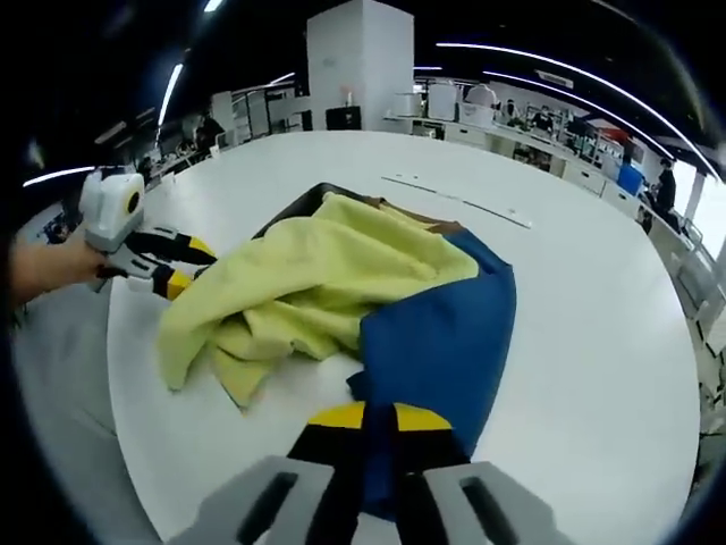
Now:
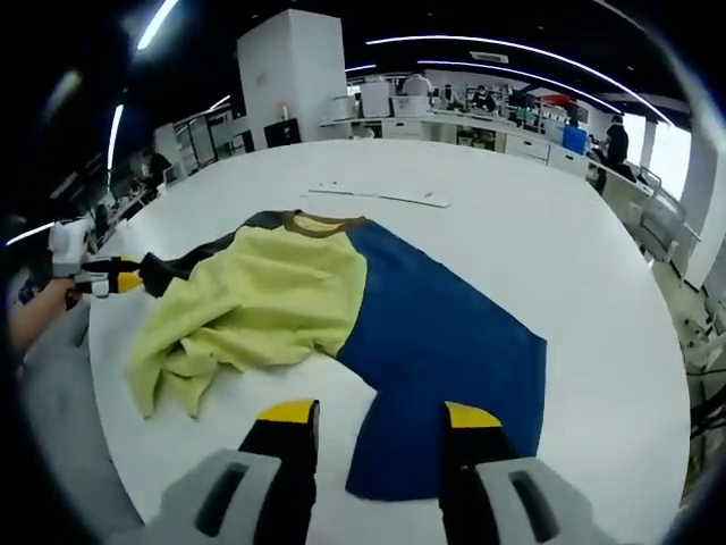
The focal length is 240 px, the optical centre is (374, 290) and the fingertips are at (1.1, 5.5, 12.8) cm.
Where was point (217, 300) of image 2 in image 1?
[300, 272]
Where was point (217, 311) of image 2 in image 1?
[297, 285]
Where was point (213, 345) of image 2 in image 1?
[285, 323]
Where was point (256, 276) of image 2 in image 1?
[351, 255]
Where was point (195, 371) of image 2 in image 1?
[257, 352]
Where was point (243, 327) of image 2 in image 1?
[324, 309]
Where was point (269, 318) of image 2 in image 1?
[354, 304]
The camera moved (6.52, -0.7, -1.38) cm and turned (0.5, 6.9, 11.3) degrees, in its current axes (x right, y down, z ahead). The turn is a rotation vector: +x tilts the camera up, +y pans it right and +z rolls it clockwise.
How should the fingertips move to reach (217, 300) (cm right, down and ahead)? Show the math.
Match in image 1: (300, 272)
Lens distortion: too large to triangulate
Depth by eye ≈ 19.7 cm
Right of the camera ≈ -15.3 cm
Down from the camera ≈ 1.0 cm
From the fingertips = (right, down, depth) - fingertips = (-15.3, 1.0, 19.7) - (1.1, 5.5, 12.8) = (-16.4, -4.5, 6.9) cm
Between the fingers? no
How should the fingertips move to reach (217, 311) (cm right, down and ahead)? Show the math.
Match in image 1: (297, 285)
Lens distortion: too large to triangulate
Depth by eye ≈ 18.7 cm
Right of the camera ≈ -14.6 cm
Down from the camera ≈ 2.0 cm
From the fingertips = (right, down, depth) - fingertips = (-14.6, 2.0, 18.7) - (1.1, 5.5, 12.8) = (-15.7, -3.5, 5.9) cm
Between the fingers? no
